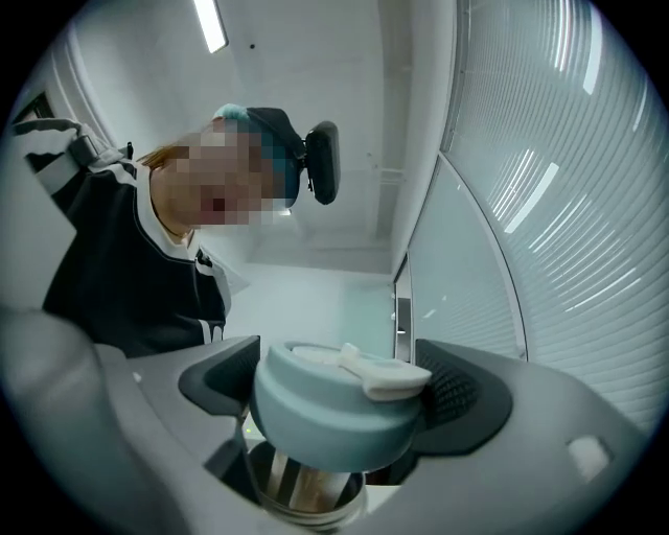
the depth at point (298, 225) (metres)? The camera is 2.934 m from point (298, 225).
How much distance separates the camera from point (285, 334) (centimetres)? Maybe 234.0 cm.
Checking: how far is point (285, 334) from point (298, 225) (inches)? Close to 77.7 in.
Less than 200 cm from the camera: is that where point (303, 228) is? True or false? False
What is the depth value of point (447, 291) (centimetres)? Depth: 79.3 cm.
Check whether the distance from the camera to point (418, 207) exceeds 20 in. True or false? True
